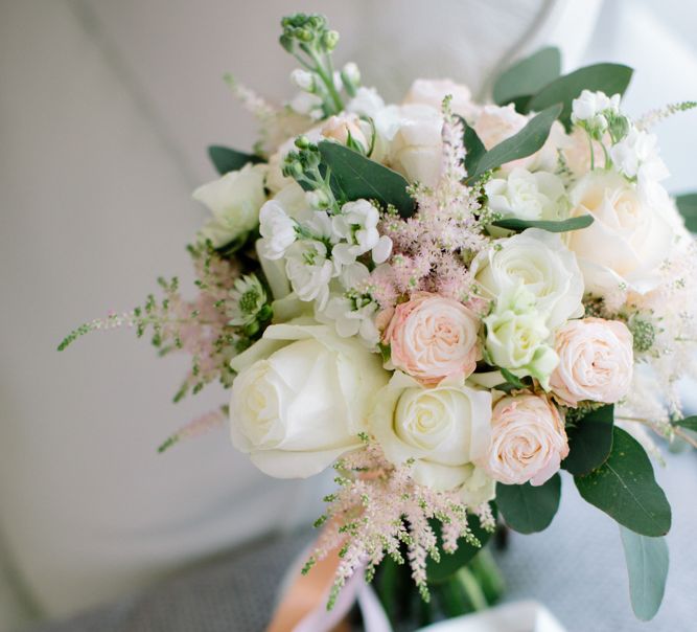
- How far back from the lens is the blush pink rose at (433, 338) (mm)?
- 513 mm
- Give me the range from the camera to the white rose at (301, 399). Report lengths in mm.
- 530 mm
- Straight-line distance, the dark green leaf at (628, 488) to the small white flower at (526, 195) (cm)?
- 17.0 cm
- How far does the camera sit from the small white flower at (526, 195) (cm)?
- 54.7 cm
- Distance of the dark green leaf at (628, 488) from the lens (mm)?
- 557 mm
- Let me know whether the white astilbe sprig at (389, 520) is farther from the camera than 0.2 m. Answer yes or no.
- yes
